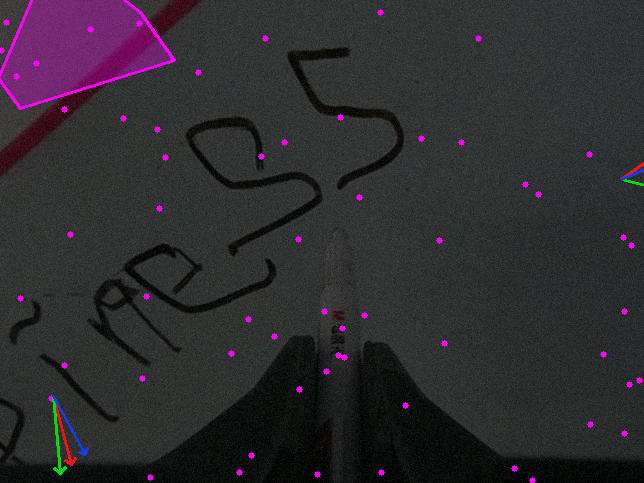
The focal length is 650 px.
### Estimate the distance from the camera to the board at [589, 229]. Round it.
9 inches

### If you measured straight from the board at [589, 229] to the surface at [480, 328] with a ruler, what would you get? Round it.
2 inches

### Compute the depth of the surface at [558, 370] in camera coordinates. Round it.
10 inches

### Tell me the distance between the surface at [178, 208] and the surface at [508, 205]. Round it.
5 inches

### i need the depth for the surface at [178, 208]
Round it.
10 inches

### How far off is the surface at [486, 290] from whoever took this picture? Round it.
9 inches

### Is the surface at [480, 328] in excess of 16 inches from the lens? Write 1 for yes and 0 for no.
0

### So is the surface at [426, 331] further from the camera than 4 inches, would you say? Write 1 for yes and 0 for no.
1

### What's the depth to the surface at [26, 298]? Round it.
10 inches

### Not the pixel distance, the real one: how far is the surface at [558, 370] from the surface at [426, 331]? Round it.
2 inches

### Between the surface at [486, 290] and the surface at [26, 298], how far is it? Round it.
7 inches

